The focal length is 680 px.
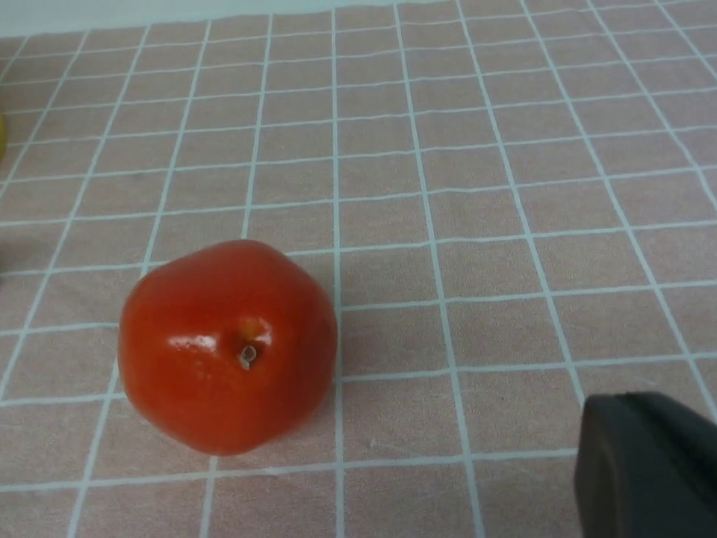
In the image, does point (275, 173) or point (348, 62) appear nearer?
point (275, 173)

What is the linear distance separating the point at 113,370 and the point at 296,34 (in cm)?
31.0

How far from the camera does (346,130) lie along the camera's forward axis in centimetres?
41.8

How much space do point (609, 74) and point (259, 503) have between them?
0.34m

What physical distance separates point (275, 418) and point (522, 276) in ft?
0.48

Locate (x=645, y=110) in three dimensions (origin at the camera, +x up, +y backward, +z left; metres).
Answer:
(0.093, -0.403, -0.169)

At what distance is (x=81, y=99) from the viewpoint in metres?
0.47

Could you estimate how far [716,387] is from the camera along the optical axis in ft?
0.88

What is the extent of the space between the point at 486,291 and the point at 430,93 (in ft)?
0.58

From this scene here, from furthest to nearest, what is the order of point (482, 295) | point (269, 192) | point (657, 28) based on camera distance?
1. point (657, 28)
2. point (269, 192)
3. point (482, 295)

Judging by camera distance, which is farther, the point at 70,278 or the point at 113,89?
the point at 113,89

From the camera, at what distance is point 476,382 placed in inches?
11.05

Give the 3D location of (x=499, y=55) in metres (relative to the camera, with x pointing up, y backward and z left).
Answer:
(0.145, -0.464, -0.095)

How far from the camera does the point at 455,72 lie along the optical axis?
453 millimetres

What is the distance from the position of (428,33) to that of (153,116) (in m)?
0.20

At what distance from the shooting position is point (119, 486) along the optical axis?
0.857 ft

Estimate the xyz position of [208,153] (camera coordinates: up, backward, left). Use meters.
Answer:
(0.070, -0.413, 0.091)

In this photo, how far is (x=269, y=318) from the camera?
227 millimetres

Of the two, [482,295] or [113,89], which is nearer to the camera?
[482,295]

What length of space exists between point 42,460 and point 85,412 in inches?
0.97

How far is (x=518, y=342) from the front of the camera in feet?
0.96

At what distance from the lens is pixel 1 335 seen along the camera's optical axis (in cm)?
32.1

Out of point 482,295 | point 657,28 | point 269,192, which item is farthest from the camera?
point 657,28
